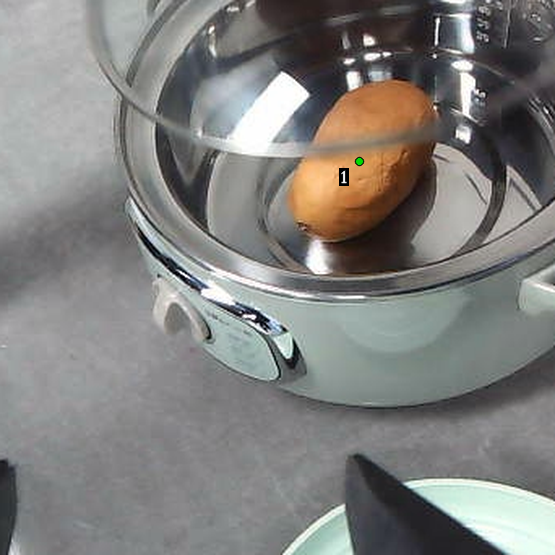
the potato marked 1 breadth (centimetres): 5.7
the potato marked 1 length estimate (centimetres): 8.9
